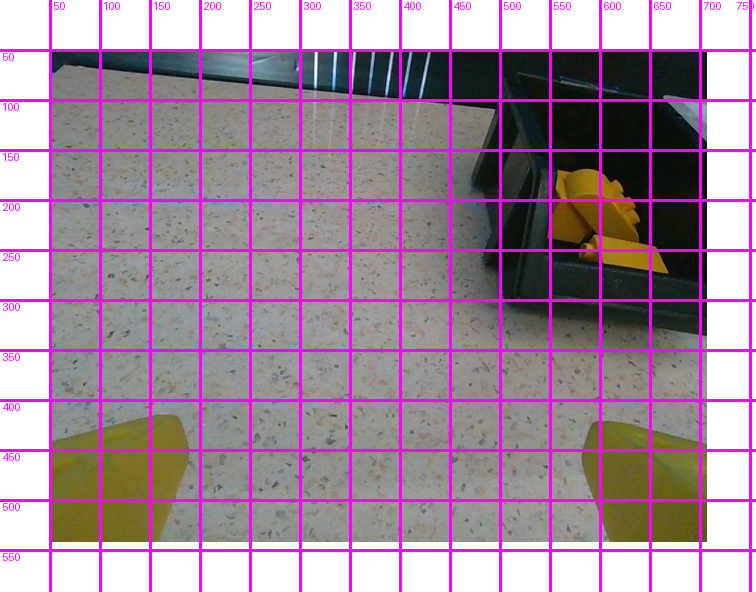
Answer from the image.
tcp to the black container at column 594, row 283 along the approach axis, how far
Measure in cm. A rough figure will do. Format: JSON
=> {"estimate_cm": 11}
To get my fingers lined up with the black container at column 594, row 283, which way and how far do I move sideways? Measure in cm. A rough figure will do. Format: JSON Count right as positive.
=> {"right_cm": 10}
